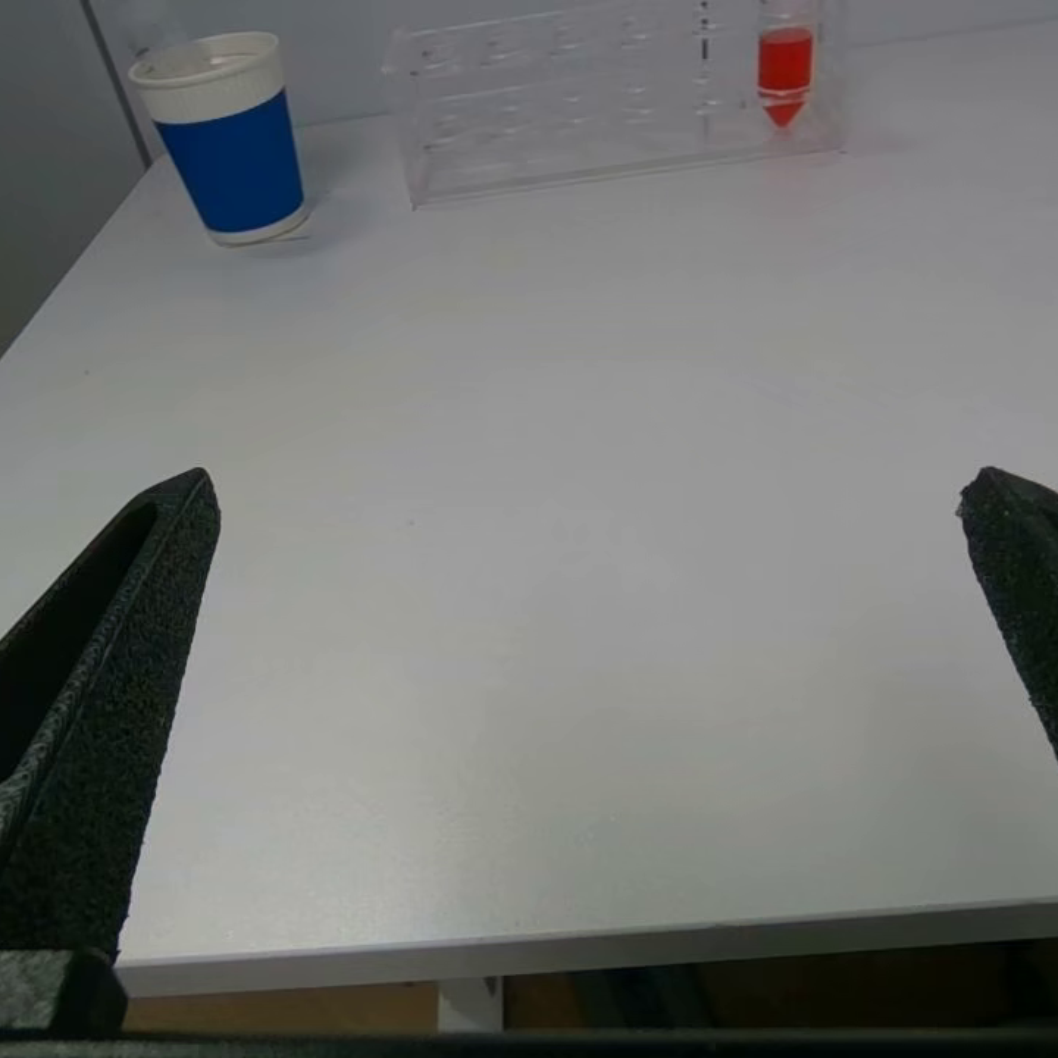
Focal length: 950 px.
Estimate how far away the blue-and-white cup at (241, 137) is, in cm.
49.8
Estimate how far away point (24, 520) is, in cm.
36.2
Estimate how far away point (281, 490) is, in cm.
35.4
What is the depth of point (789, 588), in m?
0.281
